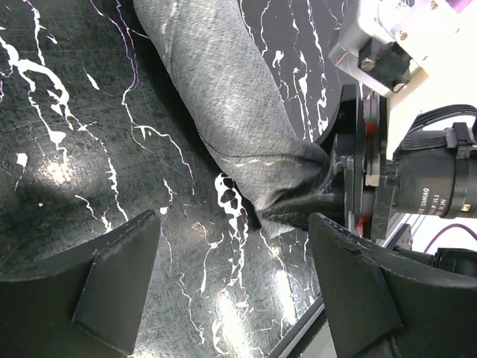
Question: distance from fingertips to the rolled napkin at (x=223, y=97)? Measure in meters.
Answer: 0.085

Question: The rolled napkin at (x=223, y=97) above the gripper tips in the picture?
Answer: yes

